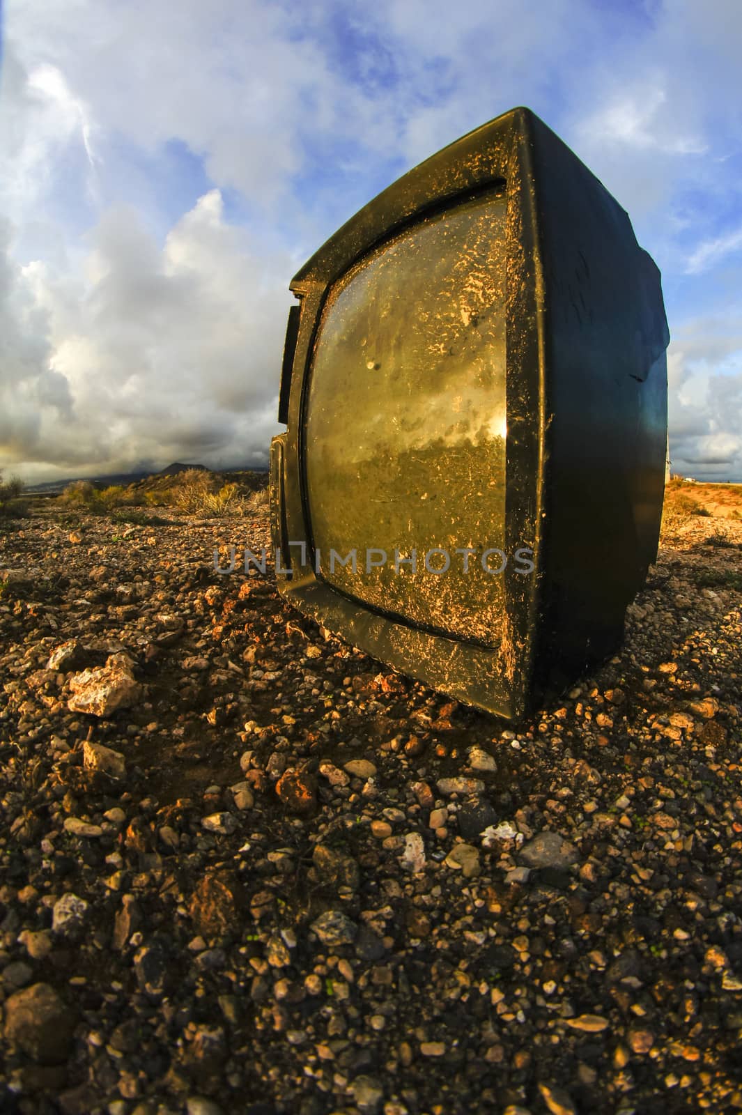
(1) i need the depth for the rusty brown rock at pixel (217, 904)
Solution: ~16.6 inches.
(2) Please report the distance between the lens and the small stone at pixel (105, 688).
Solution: ~24.1 inches.
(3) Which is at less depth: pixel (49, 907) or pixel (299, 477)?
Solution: Pixel (49, 907).
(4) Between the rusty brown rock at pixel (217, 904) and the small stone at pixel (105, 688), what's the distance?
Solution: ~10.4 inches.
